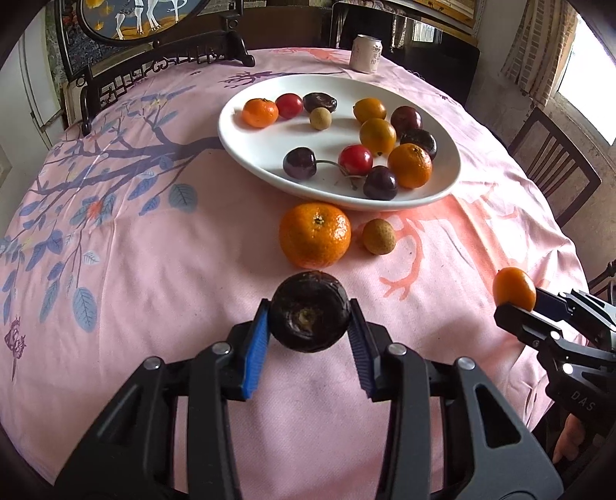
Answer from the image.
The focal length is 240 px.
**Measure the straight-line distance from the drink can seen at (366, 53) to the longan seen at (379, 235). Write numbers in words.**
forty-seven centimetres

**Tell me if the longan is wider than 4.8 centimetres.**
no

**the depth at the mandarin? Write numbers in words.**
fourteen centimetres

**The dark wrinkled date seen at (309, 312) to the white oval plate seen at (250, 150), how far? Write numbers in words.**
sixteen centimetres

